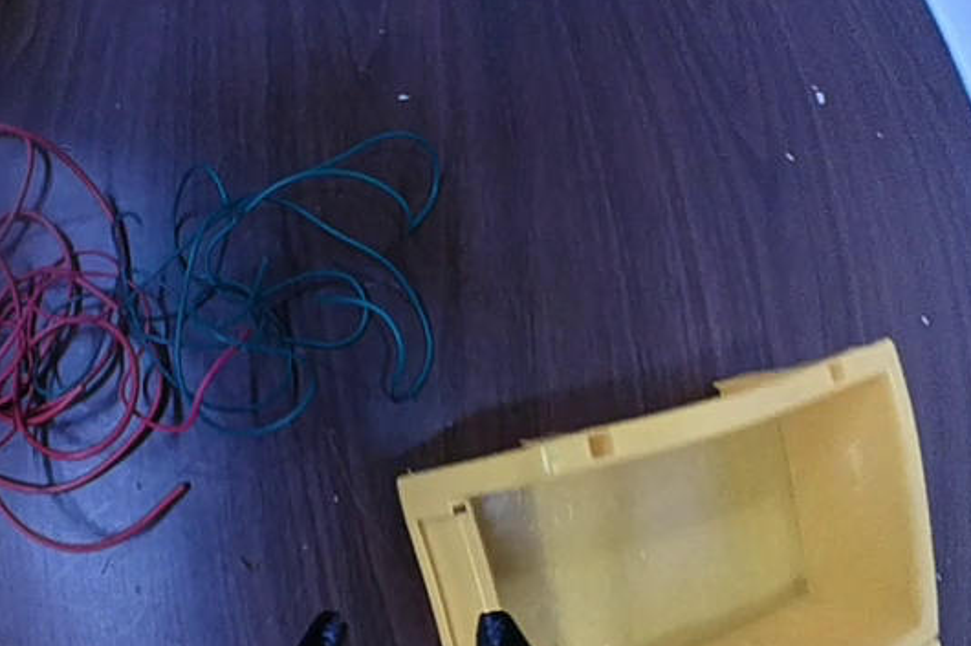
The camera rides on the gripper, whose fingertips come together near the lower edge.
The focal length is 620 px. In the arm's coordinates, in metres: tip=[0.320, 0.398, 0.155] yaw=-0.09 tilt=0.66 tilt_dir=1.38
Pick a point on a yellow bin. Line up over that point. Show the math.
Yellow bin: at (713, 566)
Spot straight below the gripper: (384, 542)
Gap right in the picture ≈ 0.139 m
Gap up in the picture ≈ -0.022 m
Picture right, in the arm's axes = (cos(yaw), sin(yaw)) = (cos(-0.09), sin(-0.09)) = (0.996, -0.090)
Picture up, in the arm's axes = (-sin(yaw), cos(yaw)) = (0.090, 0.996)
Move = gap right × picture right + gap up × picture up = 0.139 × (0.996, -0.090) + (-0.022) × (0.090, 0.996) = (0.136, -0.034) m
Target = tip + move = (0.320, 0.398) + (0.136, -0.034) = (0.456, 0.364) m
Distance to move = √(0.136² + (-0.034)²) = 0.140 m
Lined up to begin with (within 0.02 m)? 0.140 ≥ 0.02, so no
